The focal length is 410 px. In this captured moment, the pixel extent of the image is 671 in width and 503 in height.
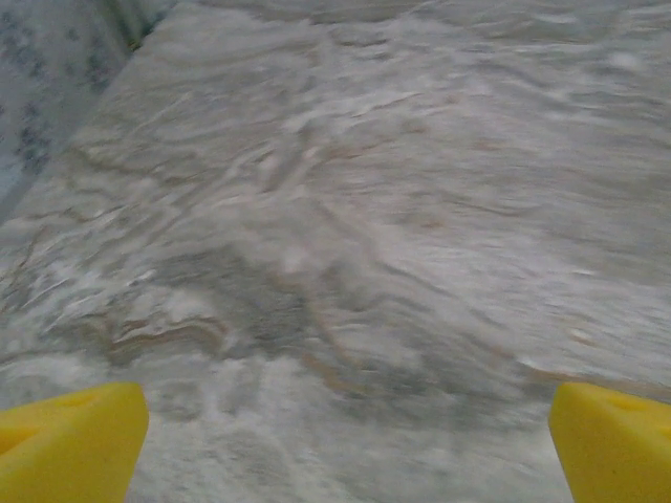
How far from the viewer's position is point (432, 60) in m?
0.27

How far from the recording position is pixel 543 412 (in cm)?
13.5

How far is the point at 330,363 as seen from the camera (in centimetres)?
15.6

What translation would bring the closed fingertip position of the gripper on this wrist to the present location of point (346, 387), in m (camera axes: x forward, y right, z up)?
(0.056, 0.003, -0.015)

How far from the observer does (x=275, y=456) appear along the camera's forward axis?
0.14 m

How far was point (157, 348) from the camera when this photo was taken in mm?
170

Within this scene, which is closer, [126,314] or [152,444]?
[152,444]

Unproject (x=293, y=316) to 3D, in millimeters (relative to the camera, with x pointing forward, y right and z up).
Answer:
(170, -17, -27)

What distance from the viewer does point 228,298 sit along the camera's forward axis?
7.10 inches

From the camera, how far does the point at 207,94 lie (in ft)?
0.95

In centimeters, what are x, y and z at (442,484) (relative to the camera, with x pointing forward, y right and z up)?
(12.7, 3.4, -7.2)

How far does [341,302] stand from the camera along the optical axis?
0.17 m

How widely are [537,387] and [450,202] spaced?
3.58 inches

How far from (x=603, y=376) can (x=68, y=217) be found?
26.5cm

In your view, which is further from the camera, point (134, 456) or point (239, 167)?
point (239, 167)

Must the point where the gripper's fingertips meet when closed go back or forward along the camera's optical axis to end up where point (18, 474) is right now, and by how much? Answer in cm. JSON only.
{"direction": "back", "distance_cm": 3.3}

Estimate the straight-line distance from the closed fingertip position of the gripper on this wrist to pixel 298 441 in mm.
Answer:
58

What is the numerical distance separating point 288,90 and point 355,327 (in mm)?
183

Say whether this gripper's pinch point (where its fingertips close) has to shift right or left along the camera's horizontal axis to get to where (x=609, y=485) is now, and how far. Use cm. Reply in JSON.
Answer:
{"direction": "right", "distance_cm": 4.8}

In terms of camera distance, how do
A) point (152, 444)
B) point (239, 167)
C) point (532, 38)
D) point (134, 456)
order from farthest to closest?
point (532, 38) → point (239, 167) → point (152, 444) → point (134, 456)

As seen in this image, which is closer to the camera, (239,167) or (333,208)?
(333,208)

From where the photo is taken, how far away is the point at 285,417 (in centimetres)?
14.6

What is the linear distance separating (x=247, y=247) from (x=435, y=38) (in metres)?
0.21

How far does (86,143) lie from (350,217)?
0.647 feet

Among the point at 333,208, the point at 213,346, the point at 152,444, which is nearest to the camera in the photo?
the point at 152,444

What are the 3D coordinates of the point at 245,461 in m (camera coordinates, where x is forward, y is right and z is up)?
(0.138, -0.030, -0.071)

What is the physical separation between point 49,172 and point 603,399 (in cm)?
30.4
